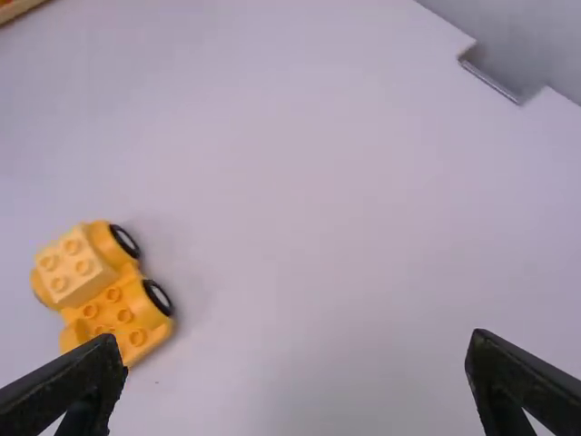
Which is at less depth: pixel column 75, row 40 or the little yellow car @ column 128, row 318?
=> The little yellow car @ column 128, row 318
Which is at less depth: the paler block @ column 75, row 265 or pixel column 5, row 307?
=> The paler block @ column 75, row 265
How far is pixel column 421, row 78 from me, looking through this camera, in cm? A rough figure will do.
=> About 29 cm
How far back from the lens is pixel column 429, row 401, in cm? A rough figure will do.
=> About 20 cm
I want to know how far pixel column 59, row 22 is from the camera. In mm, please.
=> About 349 mm
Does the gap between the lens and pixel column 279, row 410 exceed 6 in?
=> Yes
